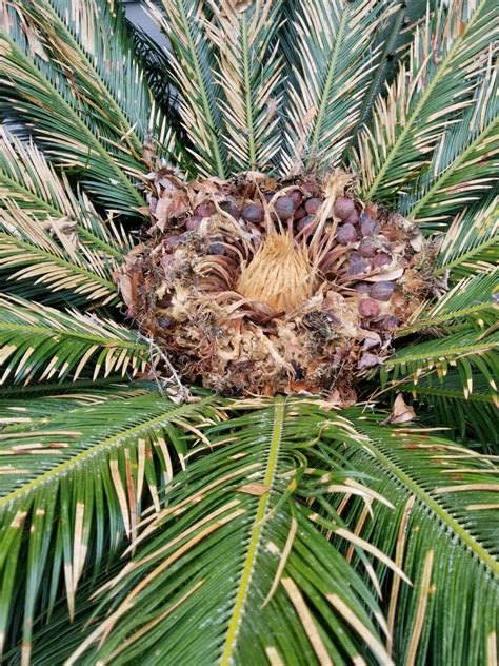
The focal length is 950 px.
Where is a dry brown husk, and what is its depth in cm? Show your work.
Pixel: (270, 283)
Opposite edges: (122, 267), (421, 298)
Size in the image = √((421 − 122)² + (298 − 267)²) = 301 px
True size ≈ 40.0 cm
Depth = focal length × true size ÷ size in the image = 950 × 40.0 ÷ 301 = 126.2 cm
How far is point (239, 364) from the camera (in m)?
1.197
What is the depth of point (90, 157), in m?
1.396
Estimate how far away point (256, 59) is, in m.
1.426
